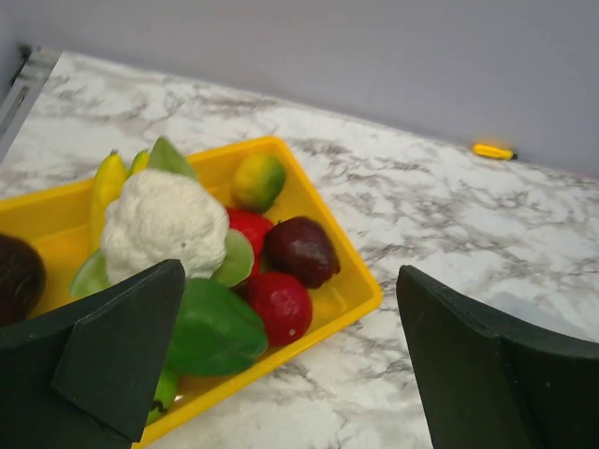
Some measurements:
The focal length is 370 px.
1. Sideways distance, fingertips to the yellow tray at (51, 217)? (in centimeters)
24.2 centimeters to the left, approximately.
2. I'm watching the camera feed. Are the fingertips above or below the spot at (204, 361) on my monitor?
The fingertips appear above the spot at (204, 361) in the frame.
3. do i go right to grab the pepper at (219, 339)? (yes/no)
no
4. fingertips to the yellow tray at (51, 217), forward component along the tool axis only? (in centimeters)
Approx. 15.8 centimeters.
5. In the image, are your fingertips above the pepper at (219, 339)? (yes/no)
Yes.
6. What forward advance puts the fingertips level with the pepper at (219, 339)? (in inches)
1.2 inches or so.
